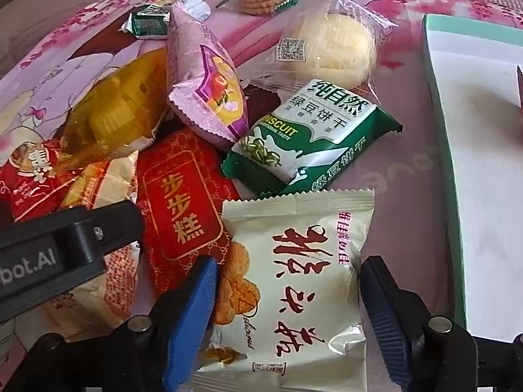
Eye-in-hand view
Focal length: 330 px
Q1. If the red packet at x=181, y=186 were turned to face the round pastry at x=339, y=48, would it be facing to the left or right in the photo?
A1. right

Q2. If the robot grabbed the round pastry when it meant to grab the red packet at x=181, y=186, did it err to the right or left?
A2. right

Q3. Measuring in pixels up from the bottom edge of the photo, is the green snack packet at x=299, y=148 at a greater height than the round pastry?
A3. no

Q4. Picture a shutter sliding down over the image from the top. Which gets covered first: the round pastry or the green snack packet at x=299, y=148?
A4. the round pastry

